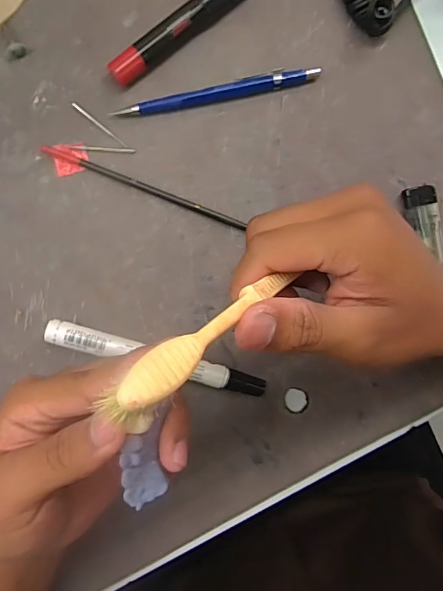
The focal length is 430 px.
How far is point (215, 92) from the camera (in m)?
0.277
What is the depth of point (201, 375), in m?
0.275
